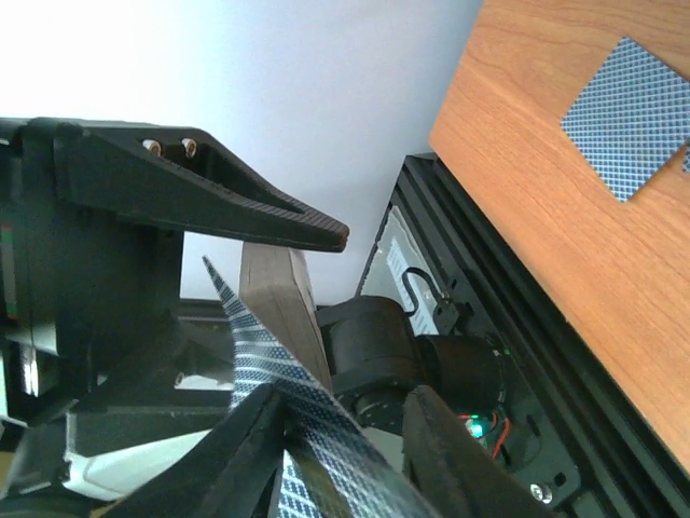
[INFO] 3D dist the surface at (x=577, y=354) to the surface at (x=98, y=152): 11.9 inches
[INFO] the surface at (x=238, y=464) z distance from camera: 2.2 inches
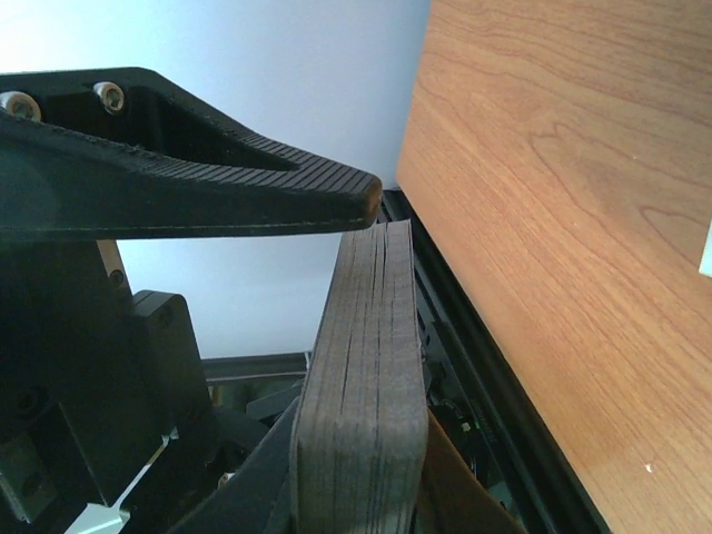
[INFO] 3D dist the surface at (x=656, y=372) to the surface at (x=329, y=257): 17.1 inches
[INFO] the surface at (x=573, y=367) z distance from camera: 8.2 inches
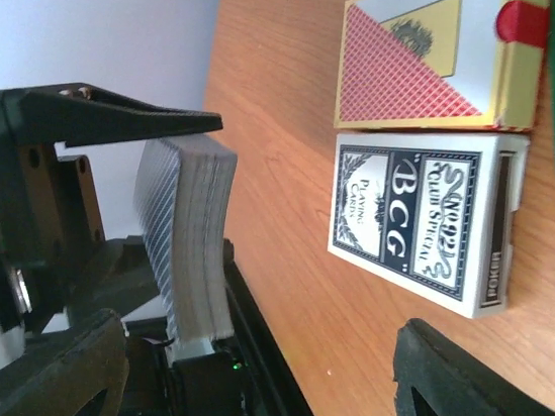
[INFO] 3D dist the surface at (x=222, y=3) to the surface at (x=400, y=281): 14.4 inches
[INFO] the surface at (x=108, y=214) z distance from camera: 22.1 inches
